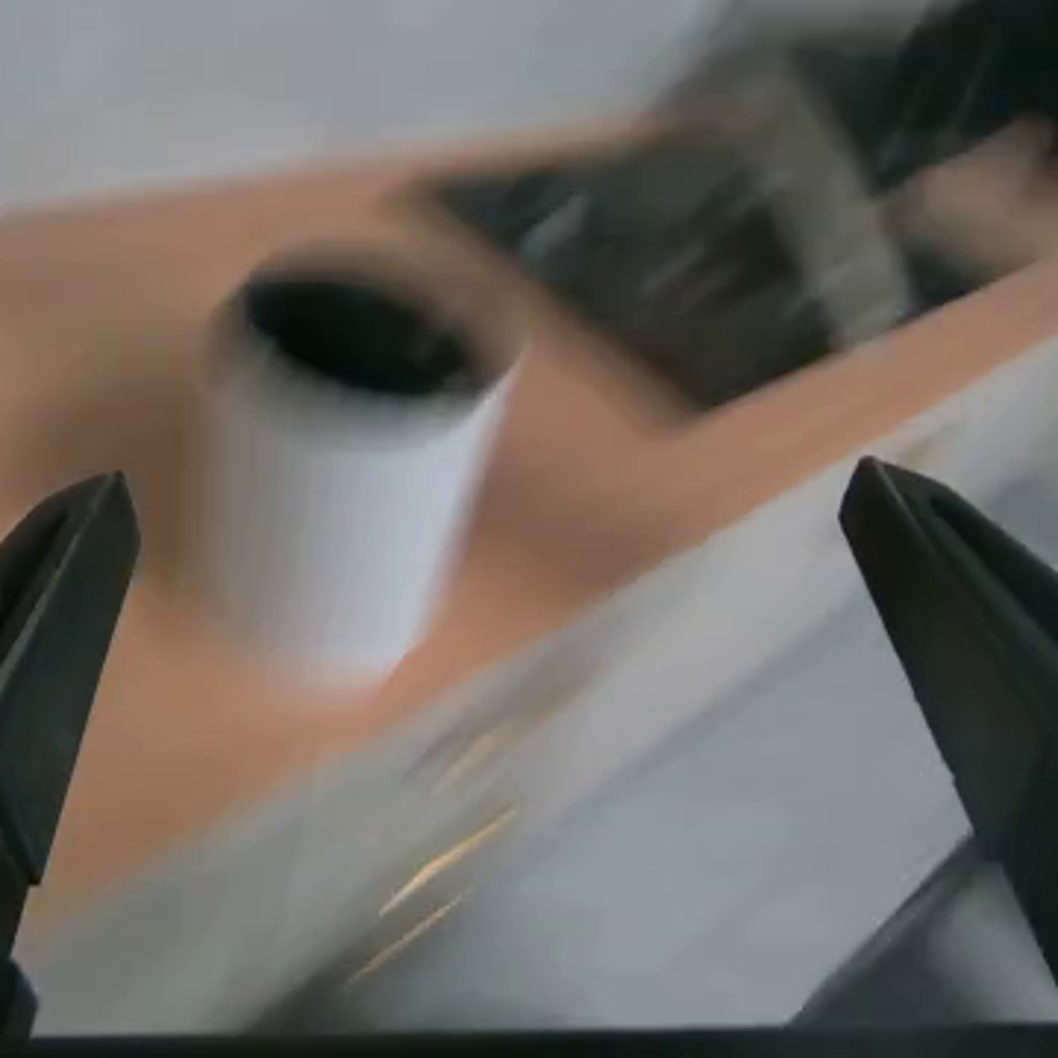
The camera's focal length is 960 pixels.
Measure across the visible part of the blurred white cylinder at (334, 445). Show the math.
Real size ~ 20.1 cm
Edge pixels: (265, 648), (387, 293)
Apparent size = sqrt((387 - 265)**2 + (648 - 293)**2) = 375 px
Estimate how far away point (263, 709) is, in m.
0.54
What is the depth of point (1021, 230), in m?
1.21
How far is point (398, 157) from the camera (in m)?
1.09
